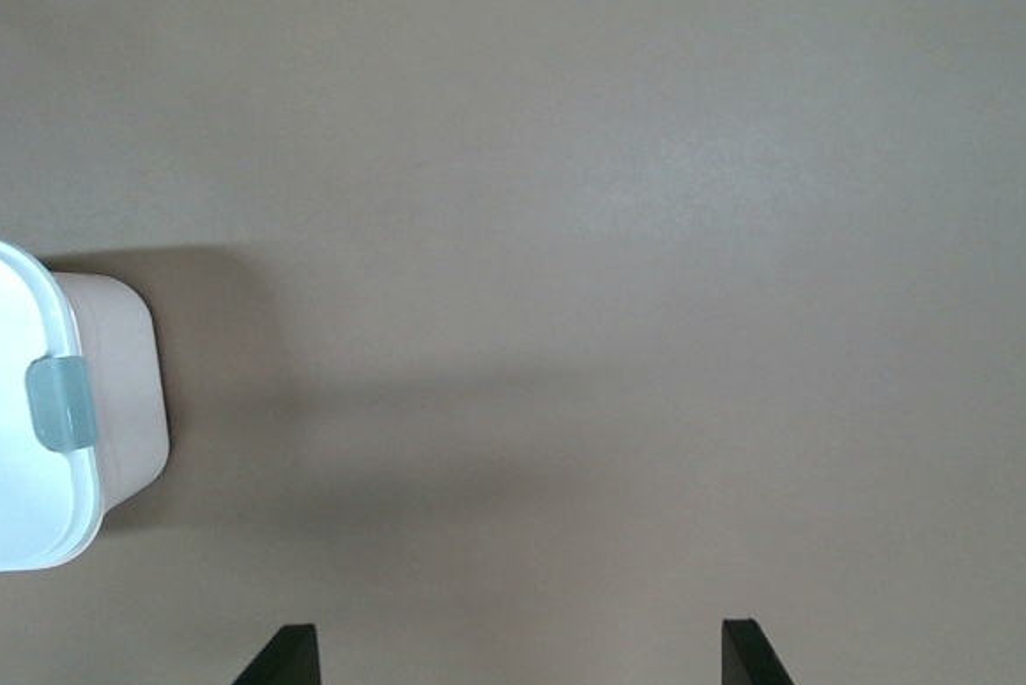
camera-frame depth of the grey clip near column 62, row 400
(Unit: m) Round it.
0.46m
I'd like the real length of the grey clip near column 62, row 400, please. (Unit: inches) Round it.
3in
